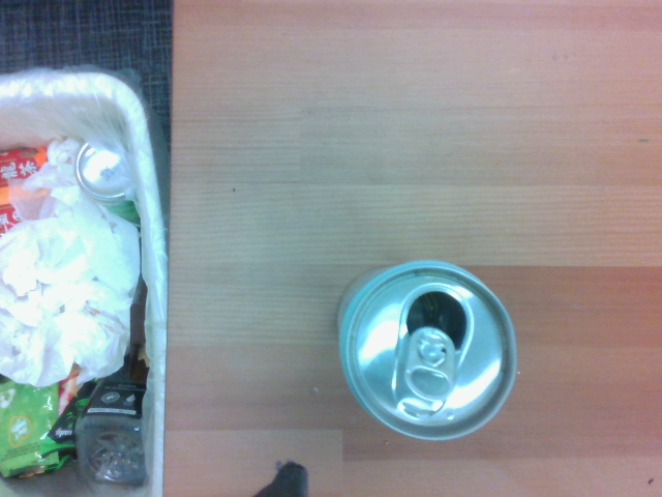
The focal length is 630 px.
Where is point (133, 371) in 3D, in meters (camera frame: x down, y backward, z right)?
(0.103, -0.502, -0.158)

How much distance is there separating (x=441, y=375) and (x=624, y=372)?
195 millimetres

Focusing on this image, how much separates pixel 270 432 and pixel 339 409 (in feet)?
0.126

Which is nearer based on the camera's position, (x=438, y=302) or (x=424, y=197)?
(x=438, y=302)

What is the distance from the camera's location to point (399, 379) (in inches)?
7.66

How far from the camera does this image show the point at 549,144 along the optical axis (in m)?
0.347

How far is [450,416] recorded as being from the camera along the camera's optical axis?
196 mm

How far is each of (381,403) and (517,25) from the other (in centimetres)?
24.9

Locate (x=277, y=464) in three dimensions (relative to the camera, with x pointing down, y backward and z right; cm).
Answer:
(11.6, -33.1, -2.9)

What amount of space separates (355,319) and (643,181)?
228 mm

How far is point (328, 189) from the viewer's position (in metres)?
0.342

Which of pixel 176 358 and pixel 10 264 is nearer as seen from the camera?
pixel 176 358

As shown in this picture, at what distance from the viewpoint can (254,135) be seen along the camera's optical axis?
0.343 meters

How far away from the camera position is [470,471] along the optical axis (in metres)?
0.334

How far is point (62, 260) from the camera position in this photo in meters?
0.515

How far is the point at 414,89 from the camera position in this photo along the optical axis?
0.347 metres

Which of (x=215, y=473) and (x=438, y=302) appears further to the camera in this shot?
(x=215, y=473)

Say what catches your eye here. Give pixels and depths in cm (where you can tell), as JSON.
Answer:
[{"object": "discarded can", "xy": [103, 171], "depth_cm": 45.5}, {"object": "clear container", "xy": [113, 435]}, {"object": "green wrapper", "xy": [29, 425], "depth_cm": 48.5}]
